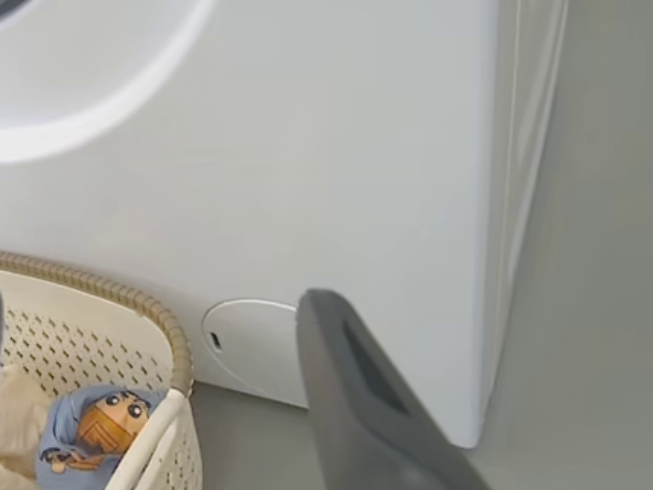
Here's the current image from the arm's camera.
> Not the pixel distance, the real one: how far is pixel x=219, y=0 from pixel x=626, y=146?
450 mm
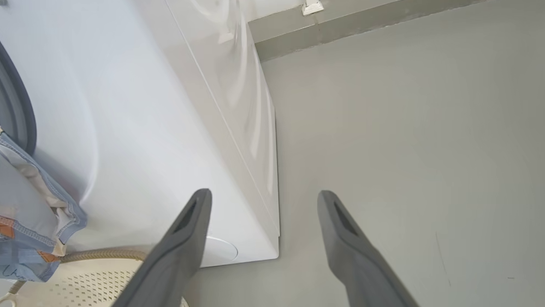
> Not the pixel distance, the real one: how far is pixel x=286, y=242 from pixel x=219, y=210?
179 mm
